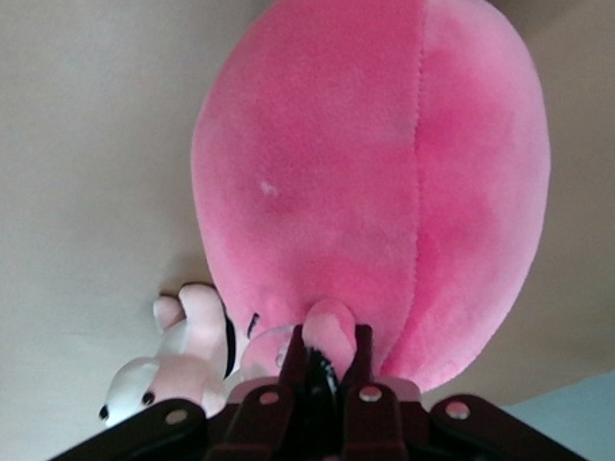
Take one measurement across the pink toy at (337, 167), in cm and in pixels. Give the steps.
Actual size ≈ 12.0 cm
Opposite edges: (194, 145), (544, 201)
Size in the image = √((544 - 194)² + (201 - 145)²) = 354 px
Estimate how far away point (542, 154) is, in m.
0.182
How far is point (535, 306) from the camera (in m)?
0.633
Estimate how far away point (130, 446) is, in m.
0.098
